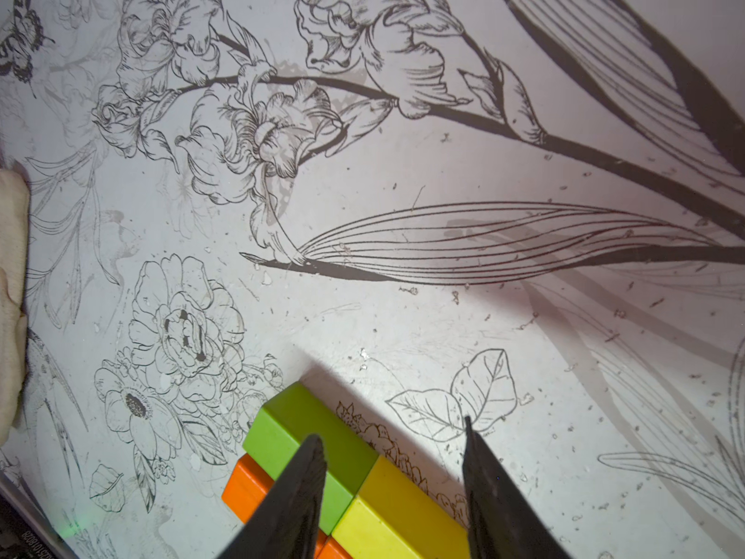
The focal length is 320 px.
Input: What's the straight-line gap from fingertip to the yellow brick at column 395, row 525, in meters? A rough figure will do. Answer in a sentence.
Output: Distance from the claw tips to the yellow brick at column 395, row 525 is estimated at 0.07 meters.
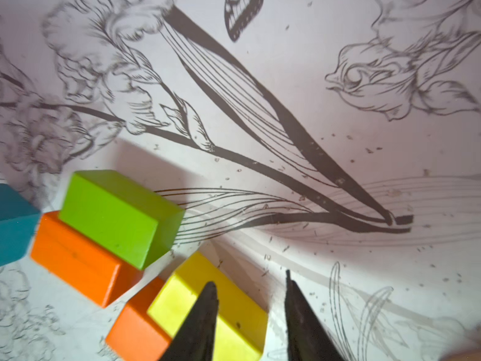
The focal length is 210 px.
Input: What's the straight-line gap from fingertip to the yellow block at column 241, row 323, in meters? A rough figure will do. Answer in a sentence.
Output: Distance from the claw tips to the yellow block at column 241, row 323 is estimated at 0.03 meters.
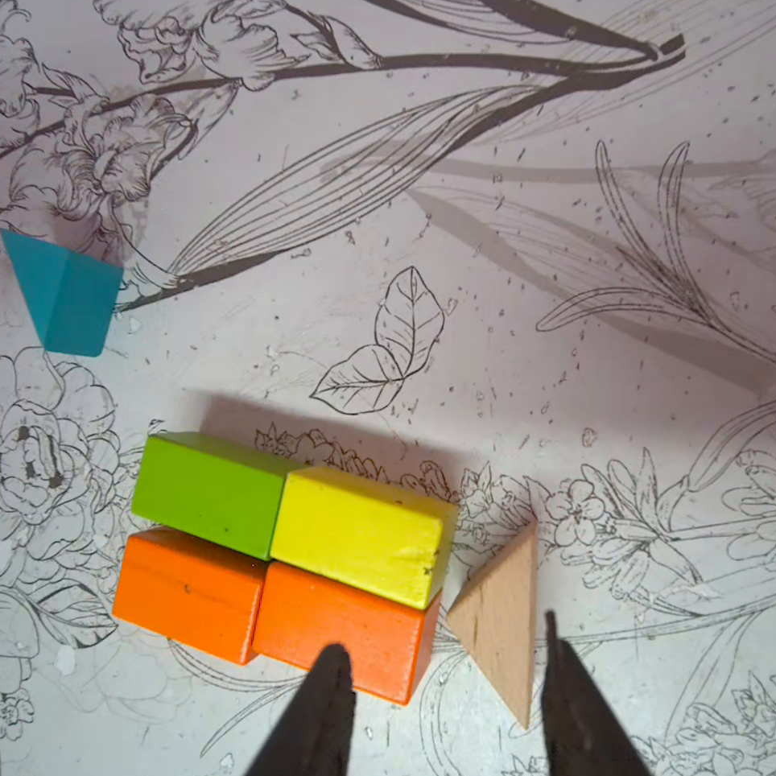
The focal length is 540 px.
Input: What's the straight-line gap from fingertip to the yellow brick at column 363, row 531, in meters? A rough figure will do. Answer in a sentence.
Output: Distance from the claw tips to the yellow brick at column 363, row 531 is estimated at 0.10 meters.
